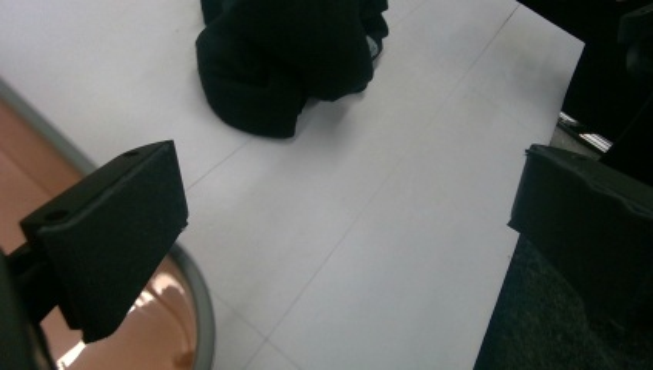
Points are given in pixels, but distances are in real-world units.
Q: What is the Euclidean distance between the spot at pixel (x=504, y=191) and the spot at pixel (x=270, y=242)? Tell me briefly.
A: Best guess: 20.4 cm.
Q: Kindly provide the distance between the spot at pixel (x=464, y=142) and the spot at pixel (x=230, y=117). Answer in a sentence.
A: They're about 20.1 cm apart.
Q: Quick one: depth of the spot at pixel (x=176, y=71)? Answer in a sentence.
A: Its depth is about 24.5 cm.
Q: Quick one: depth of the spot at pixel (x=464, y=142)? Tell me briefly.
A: Maybe 29.8 cm.
